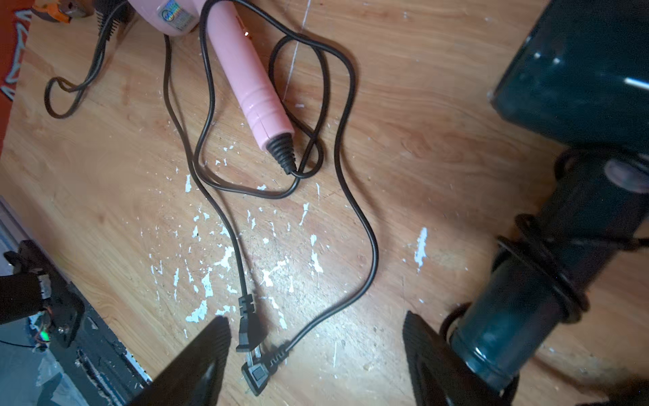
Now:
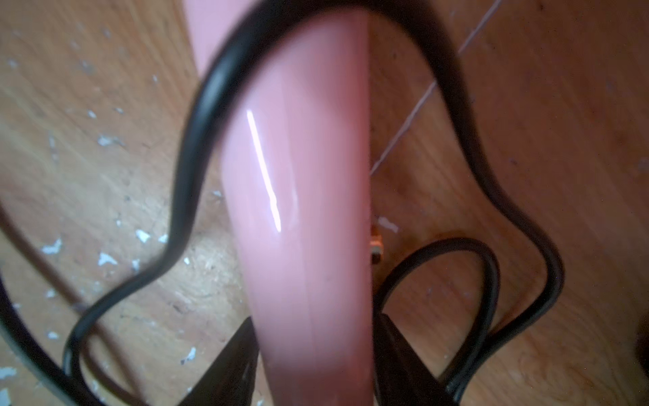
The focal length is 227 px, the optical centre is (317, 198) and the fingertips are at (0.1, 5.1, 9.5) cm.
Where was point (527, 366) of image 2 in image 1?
[410, 145]
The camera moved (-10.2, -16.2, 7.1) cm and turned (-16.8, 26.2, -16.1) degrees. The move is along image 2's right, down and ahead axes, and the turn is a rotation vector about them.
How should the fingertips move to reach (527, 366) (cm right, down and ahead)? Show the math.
Match in image 1: (410, 145)
Lens distortion: small
Without the rotation = (410, 145) rotated by (16.8, -26.2, 16.1) degrees = (326, 91)
Shift in y = 91 - 366 = -275 px
Pixels from centre = 91 - 198 = -107 px
Depth = (focal length × move down - pixels from centre × move ahead) / shift = (227 × (-16.2) - (-107) × 7.1) / (-275) = (-3677.4 - (-759.7)) / (-275) = -2917.7 / (-275) = 10.6 cm
Right of the camera ≈ 9.8 cm
Down from the camera ≈ 7.4 cm
Offset = (right, down, depth) - fingertips = (9.8, 7.4, 10.6) - (0.1, 5.1, 9.5) = (9.7, 2.3, 1.1) cm
Is that point where the fingertips would close? no
